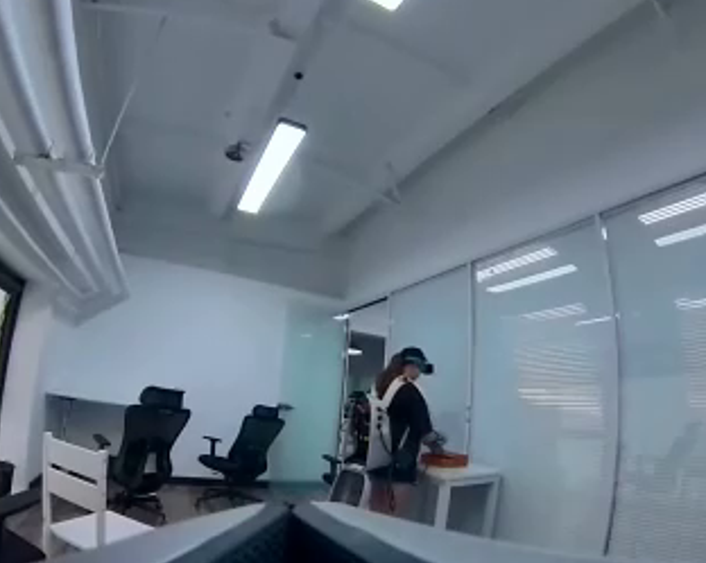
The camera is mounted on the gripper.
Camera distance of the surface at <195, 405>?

About 319 cm.

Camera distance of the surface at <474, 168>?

About 308 cm.

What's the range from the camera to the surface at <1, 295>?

About 166 cm.

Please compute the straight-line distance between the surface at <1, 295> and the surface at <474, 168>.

About 397 cm.

